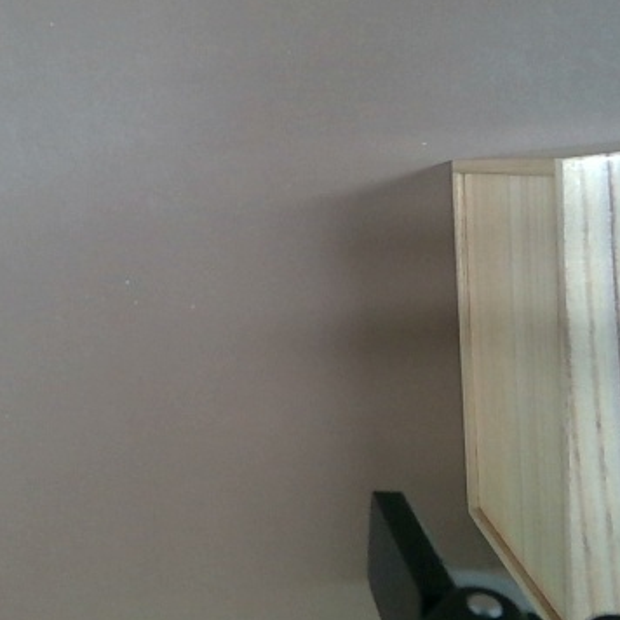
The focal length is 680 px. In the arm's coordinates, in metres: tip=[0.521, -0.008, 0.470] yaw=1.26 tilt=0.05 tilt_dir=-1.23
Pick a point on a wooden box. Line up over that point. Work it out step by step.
Wooden box: at (613, 269)
Spot straight below the gripper: (222, 282)
Offset right in the picture ≈ 0.246 m
Offset up in the picture ≈ 0.032 m
Picture right, in the arm's axes = (cos(yaw), sin(yaw)) = (cos(1.26), sin(1.26)) = (0.306, 0.952)
Picture up, in the arm's axes = (-sin(yaw), cos(yaw)) = (-0.952, 0.306)
Move = offset right * picture right + offset up * picture up = 0.246 * (0.306, 0.952) + 0.032 * (-0.952, 0.306) = (0.045, 0.244) m
Target = tip + move = (0.521, -0.008) + (0.045, 0.244) = (0.566, 0.236) m
Length of the move = sqrt(0.045^2 + 0.244^2) = 0.248 m
Lined up to begin with (within 0.02 m)? 0.248 >= 0.02, so no
